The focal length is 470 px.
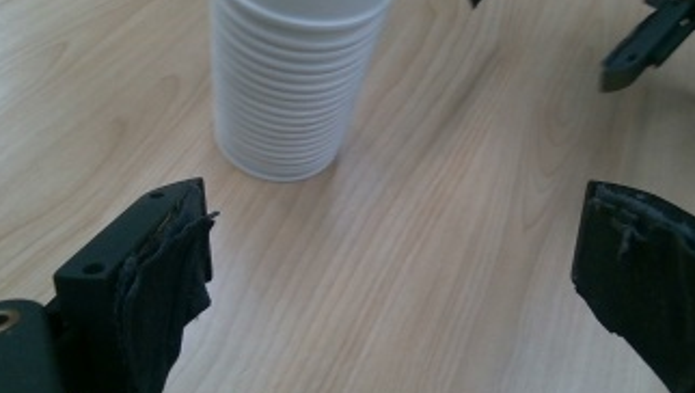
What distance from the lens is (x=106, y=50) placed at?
273mm

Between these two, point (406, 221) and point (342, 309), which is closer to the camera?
point (342, 309)

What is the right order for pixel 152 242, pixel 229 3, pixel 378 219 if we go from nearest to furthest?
pixel 152 242 < pixel 229 3 < pixel 378 219

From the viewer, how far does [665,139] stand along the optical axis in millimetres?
340

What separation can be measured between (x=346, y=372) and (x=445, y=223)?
0.326ft

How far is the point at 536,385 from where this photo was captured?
0.731ft

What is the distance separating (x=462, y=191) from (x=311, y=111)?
112 mm

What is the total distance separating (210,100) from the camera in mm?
271

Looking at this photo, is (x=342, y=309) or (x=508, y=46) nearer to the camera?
(x=342, y=309)

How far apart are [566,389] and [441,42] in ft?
0.79

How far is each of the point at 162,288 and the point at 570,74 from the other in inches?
14.21

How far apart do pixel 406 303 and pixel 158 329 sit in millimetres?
170

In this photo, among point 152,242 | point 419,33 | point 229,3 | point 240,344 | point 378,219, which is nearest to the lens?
point 152,242

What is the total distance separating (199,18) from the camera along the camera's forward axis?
0.30 metres

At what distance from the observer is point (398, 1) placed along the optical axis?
0.36 metres

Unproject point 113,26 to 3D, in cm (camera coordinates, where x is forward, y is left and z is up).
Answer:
(28.4, 14.3, 10.4)

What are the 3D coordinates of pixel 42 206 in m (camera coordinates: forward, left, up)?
(0.217, 0.143, -0.005)

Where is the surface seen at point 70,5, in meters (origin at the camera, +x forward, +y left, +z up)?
(0.286, 0.171, 0.118)

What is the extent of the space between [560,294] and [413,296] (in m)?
0.08

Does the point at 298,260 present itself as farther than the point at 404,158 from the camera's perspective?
No

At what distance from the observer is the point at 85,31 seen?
0.911 ft

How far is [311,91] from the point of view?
0.20 m

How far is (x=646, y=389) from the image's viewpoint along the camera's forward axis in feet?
0.77
